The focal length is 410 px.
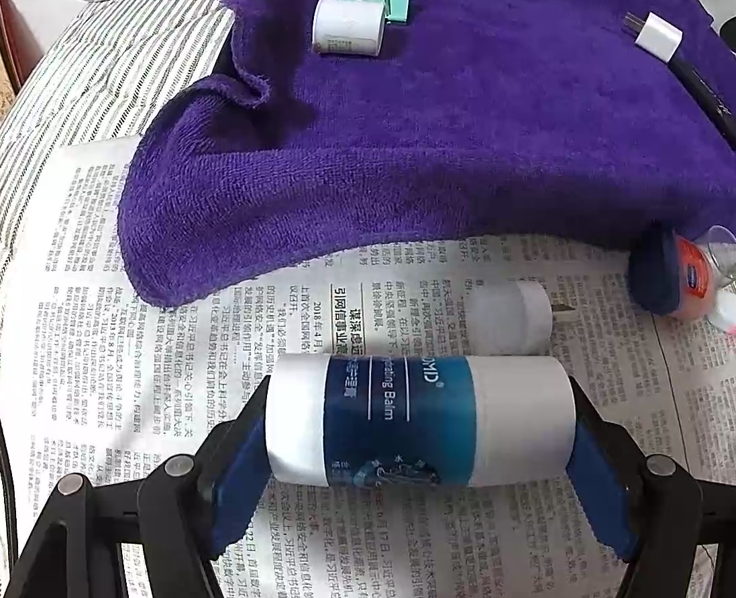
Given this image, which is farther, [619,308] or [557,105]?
[557,105]

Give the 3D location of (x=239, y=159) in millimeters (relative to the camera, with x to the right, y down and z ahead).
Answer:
(-38, -40, 111)

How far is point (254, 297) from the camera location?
13.7 centimetres

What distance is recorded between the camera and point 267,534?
106 millimetres

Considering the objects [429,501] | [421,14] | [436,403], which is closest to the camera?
[436,403]

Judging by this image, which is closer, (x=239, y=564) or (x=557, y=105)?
(x=239, y=564)

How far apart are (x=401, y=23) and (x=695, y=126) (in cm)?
18.8

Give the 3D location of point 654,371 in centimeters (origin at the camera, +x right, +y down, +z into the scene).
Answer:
(10.6, 2.9, 12.6)

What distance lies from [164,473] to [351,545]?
0.060 meters

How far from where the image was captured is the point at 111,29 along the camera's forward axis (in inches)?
8.22

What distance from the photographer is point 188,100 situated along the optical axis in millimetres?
120

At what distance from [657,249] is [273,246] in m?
0.139

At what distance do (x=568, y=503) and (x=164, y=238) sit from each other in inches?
6.07

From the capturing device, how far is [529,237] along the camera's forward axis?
0.480 ft

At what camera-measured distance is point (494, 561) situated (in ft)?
0.333

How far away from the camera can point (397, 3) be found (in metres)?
0.184

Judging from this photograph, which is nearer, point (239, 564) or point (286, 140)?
point (239, 564)

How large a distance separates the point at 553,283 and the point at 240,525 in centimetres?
12.7

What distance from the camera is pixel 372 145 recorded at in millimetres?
157

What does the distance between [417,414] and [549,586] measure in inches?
3.07

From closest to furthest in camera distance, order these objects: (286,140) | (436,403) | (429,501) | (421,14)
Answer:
(436,403)
(429,501)
(286,140)
(421,14)

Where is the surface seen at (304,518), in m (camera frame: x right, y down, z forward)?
(-0.020, 0.065, 0.109)

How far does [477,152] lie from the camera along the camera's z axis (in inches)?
4.58
